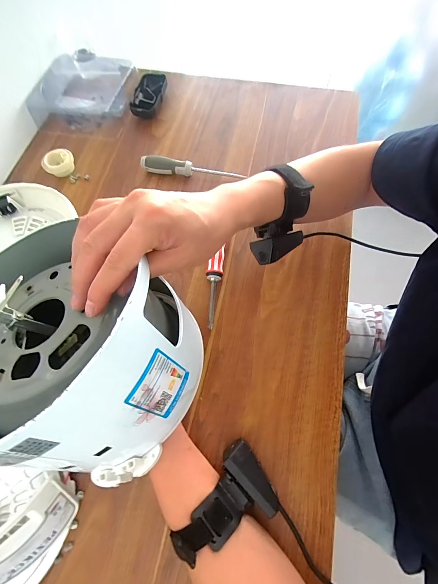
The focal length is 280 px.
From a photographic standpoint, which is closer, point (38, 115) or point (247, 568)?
point (247, 568)

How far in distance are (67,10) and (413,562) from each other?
1103mm

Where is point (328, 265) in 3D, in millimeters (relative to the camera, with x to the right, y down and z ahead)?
(163, -39, 418)

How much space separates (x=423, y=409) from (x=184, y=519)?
0.238 m

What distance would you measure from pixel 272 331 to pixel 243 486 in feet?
0.591

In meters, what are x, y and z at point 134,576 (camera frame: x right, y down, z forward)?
(-0.086, 0.292, 0.287)

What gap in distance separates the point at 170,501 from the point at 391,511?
30.6 centimetres

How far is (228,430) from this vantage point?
0.337 m

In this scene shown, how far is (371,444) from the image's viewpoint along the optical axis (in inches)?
15.64

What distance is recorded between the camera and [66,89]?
0.588 m

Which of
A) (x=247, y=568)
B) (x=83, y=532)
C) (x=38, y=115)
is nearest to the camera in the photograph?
(x=247, y=568)

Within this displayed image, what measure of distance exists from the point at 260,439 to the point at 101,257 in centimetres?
27.2

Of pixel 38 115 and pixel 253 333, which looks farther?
pixel 38 115

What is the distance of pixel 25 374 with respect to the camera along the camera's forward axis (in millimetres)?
211

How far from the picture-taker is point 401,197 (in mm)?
315

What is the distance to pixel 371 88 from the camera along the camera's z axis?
43.12 inches

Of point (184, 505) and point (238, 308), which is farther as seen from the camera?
point (238, 308)

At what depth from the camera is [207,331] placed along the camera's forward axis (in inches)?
15.23

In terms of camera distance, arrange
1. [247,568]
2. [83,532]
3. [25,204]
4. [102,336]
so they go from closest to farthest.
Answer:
[102,336] → [247,568] → [83,532] → [25,204]

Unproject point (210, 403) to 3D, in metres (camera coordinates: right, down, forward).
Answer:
(-0.011, 0.138, 0.348)

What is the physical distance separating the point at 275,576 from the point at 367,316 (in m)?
0.385

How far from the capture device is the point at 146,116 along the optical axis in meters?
0.557

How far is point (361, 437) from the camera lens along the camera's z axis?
0.411 metres
